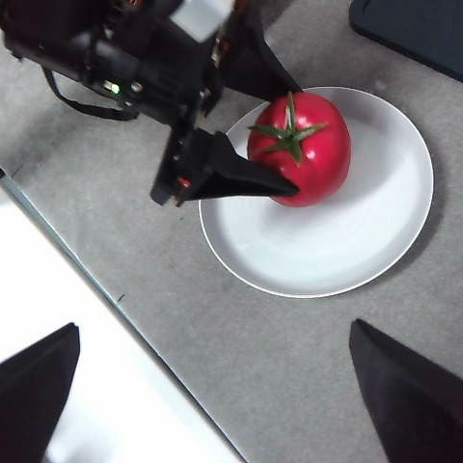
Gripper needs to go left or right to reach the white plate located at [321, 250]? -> right
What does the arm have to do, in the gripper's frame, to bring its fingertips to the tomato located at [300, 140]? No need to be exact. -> 6 cm to the right; 2 cm up; 20 cm forward
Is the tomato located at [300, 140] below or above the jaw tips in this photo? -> above
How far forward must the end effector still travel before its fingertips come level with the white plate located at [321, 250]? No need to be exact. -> 21 cm
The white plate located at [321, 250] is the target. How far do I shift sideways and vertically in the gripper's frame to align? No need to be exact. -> 8 cm to the right; 7 cm down
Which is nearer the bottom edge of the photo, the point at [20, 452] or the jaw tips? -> the point at [20, 452]
